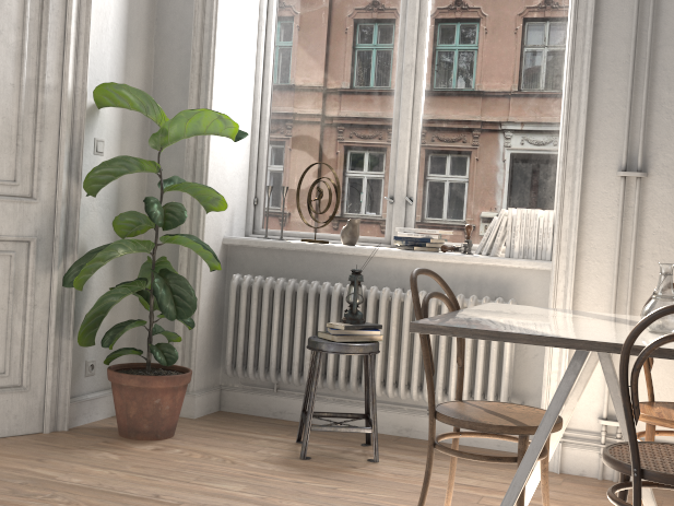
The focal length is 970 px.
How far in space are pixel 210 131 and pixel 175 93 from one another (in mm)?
676

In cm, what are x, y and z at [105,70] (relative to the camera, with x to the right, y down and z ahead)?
(-112, -88, 473)

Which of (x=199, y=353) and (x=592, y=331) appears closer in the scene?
(x=592, y=331)

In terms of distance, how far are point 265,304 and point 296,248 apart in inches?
13.0

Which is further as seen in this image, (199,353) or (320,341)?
(199,353)

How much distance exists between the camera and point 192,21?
5.02 metres

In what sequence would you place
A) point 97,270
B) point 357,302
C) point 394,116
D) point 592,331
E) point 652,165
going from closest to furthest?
1. point 592,331
2. point 652,165
3. point 357,302
4. point 97,270
5. point 394,116

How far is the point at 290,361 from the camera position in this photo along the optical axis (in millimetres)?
4990

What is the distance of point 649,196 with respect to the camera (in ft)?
13.8

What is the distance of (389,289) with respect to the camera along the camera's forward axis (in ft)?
15.7

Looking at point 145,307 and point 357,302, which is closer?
point 357,302

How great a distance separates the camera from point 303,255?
5.10 meters

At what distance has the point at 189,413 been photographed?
5.02 meters

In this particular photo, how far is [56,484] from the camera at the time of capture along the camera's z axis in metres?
3.69

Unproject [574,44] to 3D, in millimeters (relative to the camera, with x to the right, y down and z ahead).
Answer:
(1062, -934, 4313)

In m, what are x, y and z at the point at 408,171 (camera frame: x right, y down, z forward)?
(0.38, -0.43, 5.11)

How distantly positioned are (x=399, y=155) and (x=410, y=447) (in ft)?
4.99

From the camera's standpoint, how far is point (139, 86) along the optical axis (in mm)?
5012

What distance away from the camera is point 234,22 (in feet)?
16.9

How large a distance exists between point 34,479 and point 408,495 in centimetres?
144

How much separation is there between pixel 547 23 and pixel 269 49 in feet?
5.05

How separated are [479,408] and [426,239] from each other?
62.8 inches

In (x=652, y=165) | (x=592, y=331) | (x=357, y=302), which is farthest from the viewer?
(x=357, y=302)
